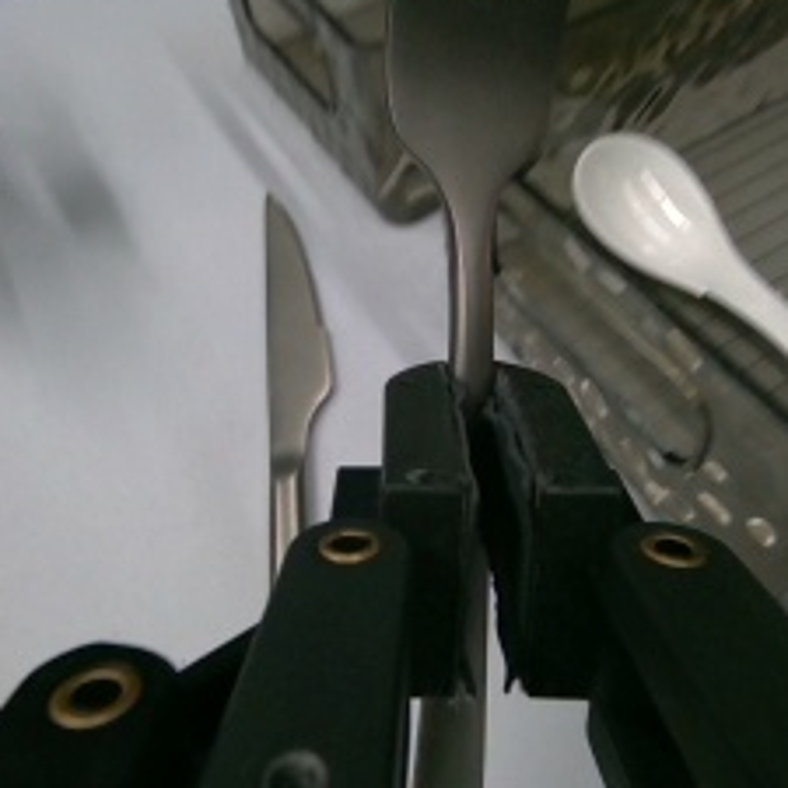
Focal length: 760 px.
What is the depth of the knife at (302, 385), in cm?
25.8
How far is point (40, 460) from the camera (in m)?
0.246
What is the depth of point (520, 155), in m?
0.084
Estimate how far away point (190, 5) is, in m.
0.403
